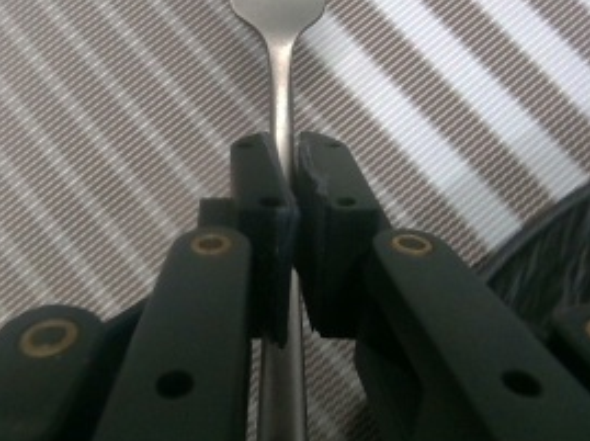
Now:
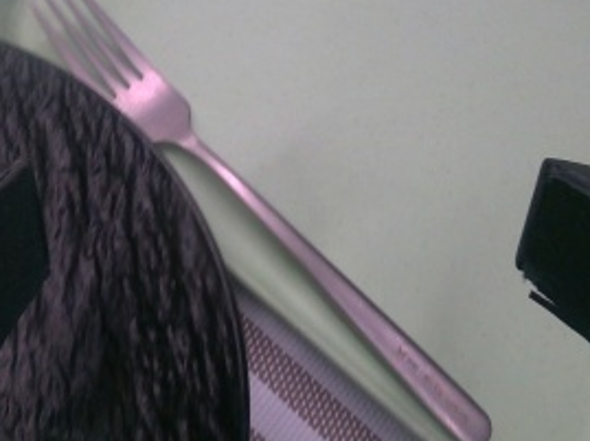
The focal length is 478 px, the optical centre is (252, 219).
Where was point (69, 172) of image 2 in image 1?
out of view
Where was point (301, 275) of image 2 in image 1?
out of view
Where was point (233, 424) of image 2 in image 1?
out of view
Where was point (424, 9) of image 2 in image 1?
out of view
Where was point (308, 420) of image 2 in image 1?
out of view
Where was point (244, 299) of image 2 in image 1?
out of view
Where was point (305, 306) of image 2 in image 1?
out of view
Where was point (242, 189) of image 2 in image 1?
out of view
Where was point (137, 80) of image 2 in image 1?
out of view
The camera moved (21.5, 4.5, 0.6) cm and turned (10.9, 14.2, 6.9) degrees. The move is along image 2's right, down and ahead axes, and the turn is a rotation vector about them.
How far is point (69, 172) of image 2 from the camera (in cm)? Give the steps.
Match in image 1: out of view, so can't triangulate
Depth ≈ 13.3 cm
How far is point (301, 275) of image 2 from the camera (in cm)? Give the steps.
Match in image 1: out of view, so can't triangulate
Depth ≈ 15.0 cm
